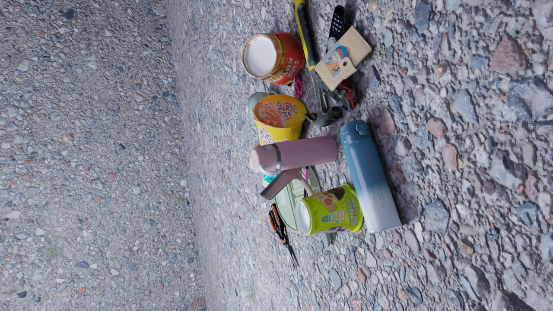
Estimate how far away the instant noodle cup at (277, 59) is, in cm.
100.3
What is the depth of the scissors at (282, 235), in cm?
130.4
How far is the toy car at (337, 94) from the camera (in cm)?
83.5
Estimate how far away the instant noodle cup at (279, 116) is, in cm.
106.2
